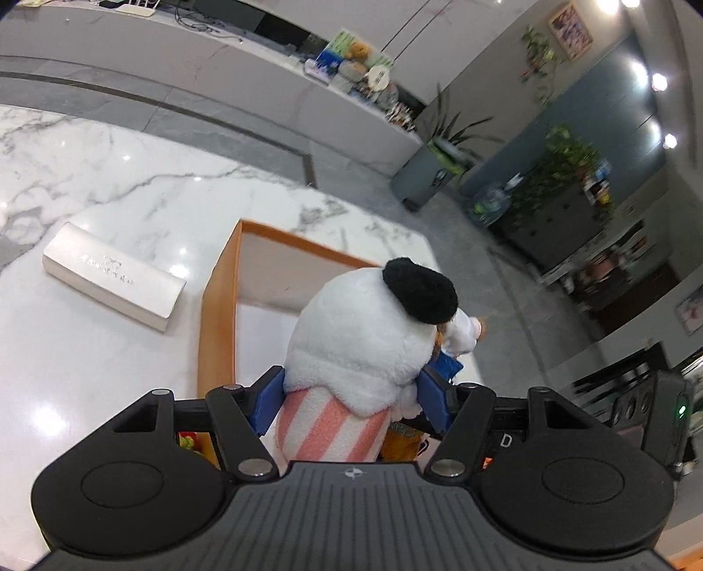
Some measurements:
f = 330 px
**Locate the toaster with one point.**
I don't see a toaster.

**Where in the image can you see an orange-rimmed white box?**
[220, 308]

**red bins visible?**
No.

**I'd like the distance from the camera to the marble table at [110, 176]. Measure in centimetres. Answer in a sentence.**
That's 31.8 centimetres.

